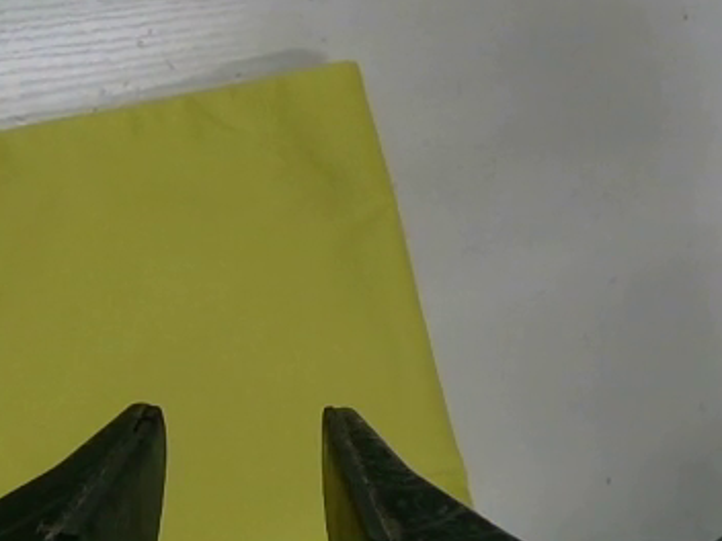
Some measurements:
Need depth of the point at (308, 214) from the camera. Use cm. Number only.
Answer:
33.2
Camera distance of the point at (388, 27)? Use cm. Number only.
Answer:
37.3
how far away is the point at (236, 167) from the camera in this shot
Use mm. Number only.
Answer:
316
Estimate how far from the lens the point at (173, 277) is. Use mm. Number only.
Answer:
297
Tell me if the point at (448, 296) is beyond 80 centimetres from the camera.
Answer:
no
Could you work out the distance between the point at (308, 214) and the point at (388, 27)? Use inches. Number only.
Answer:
4.0
